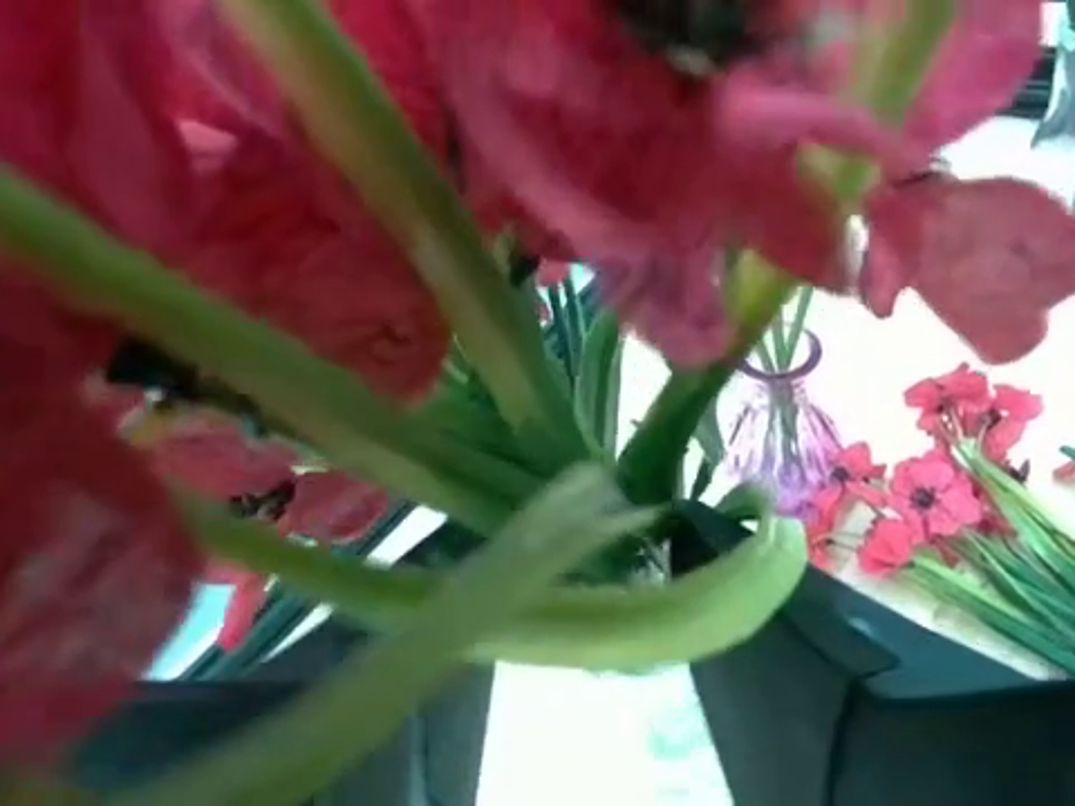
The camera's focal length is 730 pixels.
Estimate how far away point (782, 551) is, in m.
0.08
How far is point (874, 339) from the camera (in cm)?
45.4
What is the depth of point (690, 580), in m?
0.08
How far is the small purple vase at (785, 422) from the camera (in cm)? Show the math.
Real span ≈ 5.1 cm
Edges: (729, 419), (834, 426)
Apparent span = √((834 − 729)² + (426 − 419)²) = 105 px
Distance from the camera = focal length × real span / apparent span = 730 × 5.1 / 105 = 35.5 cm
